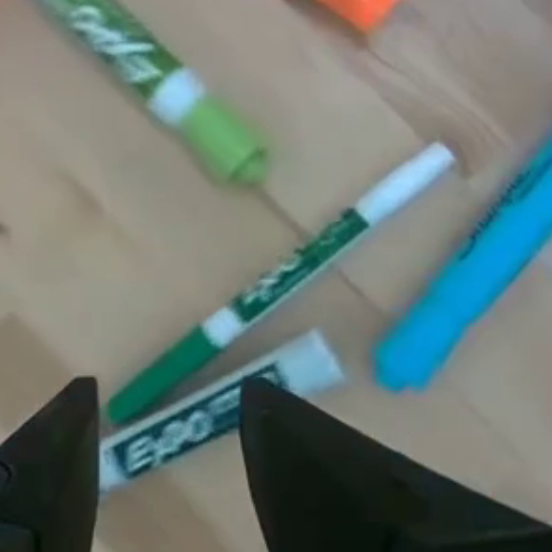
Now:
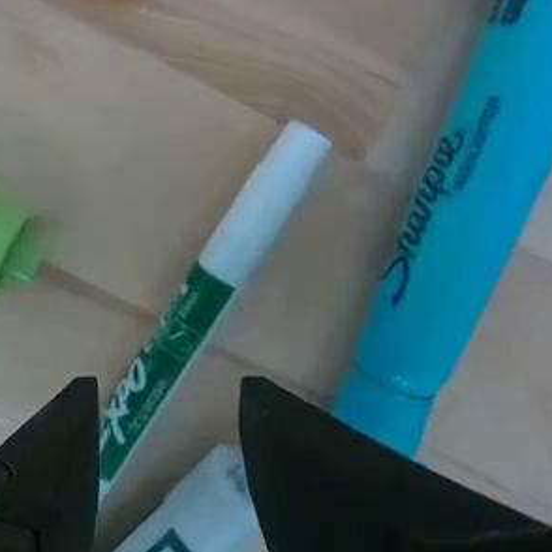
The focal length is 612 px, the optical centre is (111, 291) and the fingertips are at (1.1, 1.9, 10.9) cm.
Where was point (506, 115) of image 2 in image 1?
out of view
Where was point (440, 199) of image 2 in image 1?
[505, 205]
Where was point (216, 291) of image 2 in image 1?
[358, 224]
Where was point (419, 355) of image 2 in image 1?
[467, 296]
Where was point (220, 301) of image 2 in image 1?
[357, 231]
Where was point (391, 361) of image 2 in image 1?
[450, 294]
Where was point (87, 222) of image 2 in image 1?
[291, 163]
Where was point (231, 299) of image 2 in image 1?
[364, 232]
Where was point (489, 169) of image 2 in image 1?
[538, 194]
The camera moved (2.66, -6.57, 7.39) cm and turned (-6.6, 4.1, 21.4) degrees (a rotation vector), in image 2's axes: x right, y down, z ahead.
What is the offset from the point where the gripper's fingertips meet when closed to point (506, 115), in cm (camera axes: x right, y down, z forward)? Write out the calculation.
Same point in image 1: out of view, so can't triangulate
Depth by eye ≈ 9.1 cm
Right of the camera = (x - centre x) × depth / focal length = (506 - 111) × 9.1 / 612 = 5.9 cm
Down from the camera = (y - centre y) × depth / focal length = (115 - 291) × 9.1 / 612 = -2.6 cm
From the fingertips = (right, down, depth) - fingertips = (5.9, -2.6, 9.1) - (1.1, 1.9, 10.9) = (4.8, -4.5, -1.8) cm
Between the fingers? no
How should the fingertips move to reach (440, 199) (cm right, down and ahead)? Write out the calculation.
Same point in image 1: (505, 205)
Lens distortion: small
Without the rotation = (505, 205) rotated by (6.6, -4.1, -21.4) degrees = (389, 7)
Parallax in y = 7 - 199 = -192 px
Pixels from centre = 7 - 291 = -284 px
Depth = (focal length × move down - pixels from centre × move ahead) / parallax = (612 × (-6.57) - (-284) × 7.39) / (-192) = (-4020.84 - (-2098.76)) / (-192) = -1922.08 / (-192) = 10.0 cm
Right of the camera = (x - centre x) × depth / focal length = (440 - 111) × 10.0 / 612 = 5.4 cm
Down from the camera = (y - centre y) × depth / focal length = (199 - 291) × 10.0 / 612 = -1.5 cm
From the fingertips = (right, down, depth) - fingertips = (5.4, -1.5, 10.0) - (1.1, 1.9, 10.9) = (4.3, -3.4, -0.9) cm
Between the fingers? no
